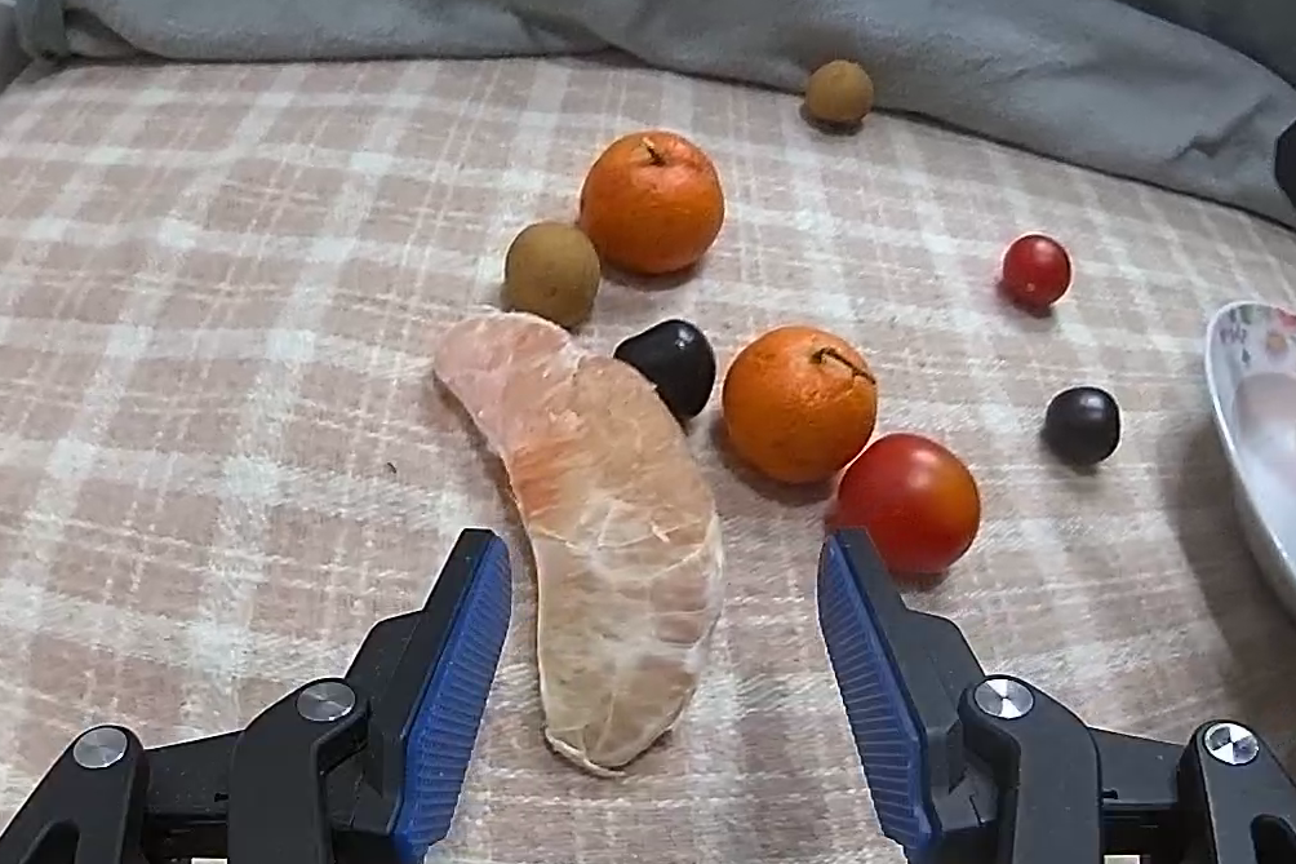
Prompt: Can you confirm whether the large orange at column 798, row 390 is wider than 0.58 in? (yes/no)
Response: yes

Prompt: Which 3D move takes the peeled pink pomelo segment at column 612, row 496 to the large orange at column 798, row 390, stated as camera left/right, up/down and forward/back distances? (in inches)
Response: right 1.5 in / up 0.8 in / forward 0.8 in

